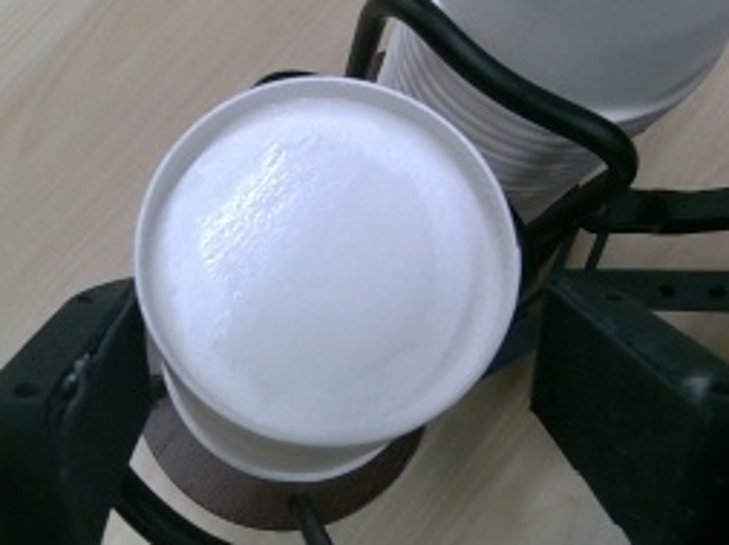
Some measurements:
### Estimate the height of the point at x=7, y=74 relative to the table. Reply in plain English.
It's 0.0 inches up.

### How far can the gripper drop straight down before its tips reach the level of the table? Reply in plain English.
The tips are 4.9 inches up.

